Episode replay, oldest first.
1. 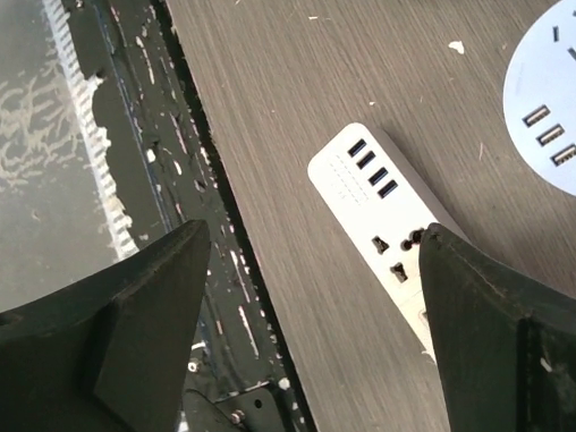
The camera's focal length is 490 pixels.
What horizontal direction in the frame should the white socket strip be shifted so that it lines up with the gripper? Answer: Left.
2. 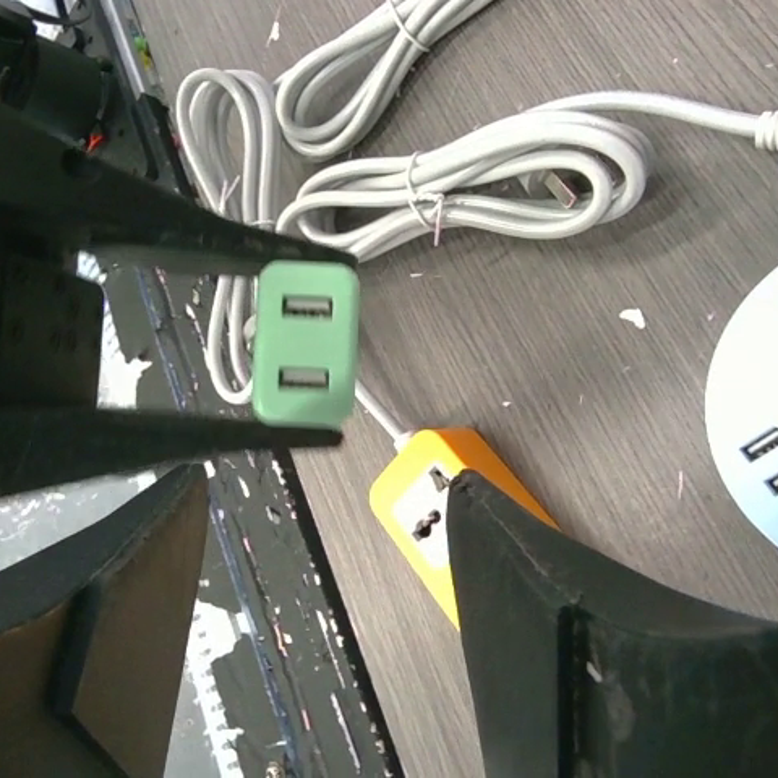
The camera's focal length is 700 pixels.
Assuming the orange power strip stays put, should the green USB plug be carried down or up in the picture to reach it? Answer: Down.
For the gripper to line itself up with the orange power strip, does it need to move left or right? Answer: Right.
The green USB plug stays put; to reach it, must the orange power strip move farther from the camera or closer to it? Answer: Closer.
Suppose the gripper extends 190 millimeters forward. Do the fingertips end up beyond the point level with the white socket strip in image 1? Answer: Yes.
